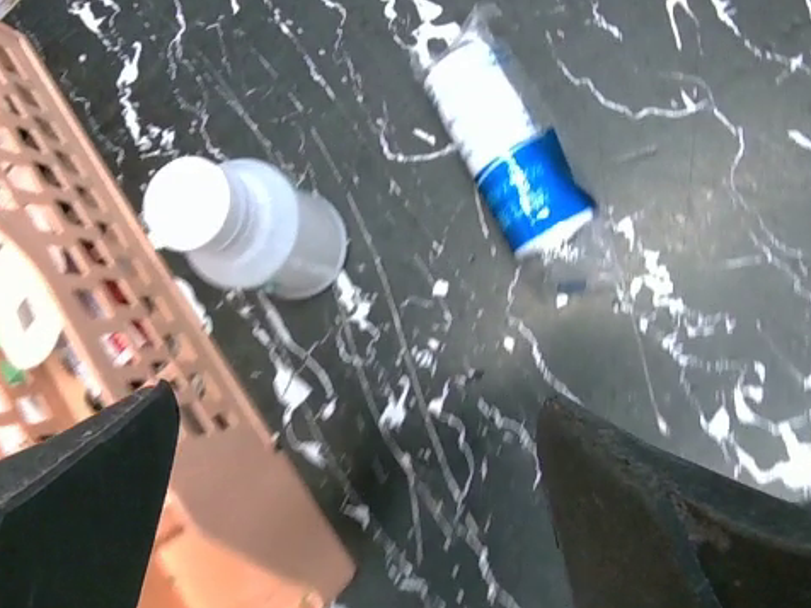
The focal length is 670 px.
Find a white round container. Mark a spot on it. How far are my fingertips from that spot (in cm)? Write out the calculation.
Where the fingertips would meet: pixel (352, 410), depth ≈ 14.9 cm
White round container: pixel (246, 230), depth ≈ 21.6 cm
Forward = object depth − fingertip depth = 21.6 − 14.9 = 6.7 cm
Right of the fingertips ≈ -3.5 cm
Down from the fingertips ≈ -4.9 cm
Distance = √(forward² + right² + down²) = √(6.7² + (-3.5)² + (-4.9)²) = 9.0 cm
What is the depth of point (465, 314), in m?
0.28
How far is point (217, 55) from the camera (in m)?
0.31
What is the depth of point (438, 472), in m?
0.28
